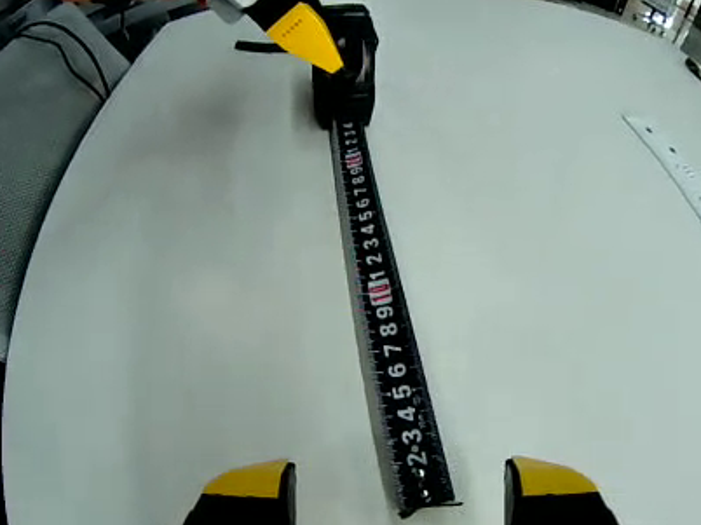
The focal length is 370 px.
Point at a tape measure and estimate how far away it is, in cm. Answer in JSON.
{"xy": [408, 442], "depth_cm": 14.3}
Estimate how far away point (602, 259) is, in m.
0.215
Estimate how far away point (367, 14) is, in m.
0.202
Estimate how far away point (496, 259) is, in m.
0.207
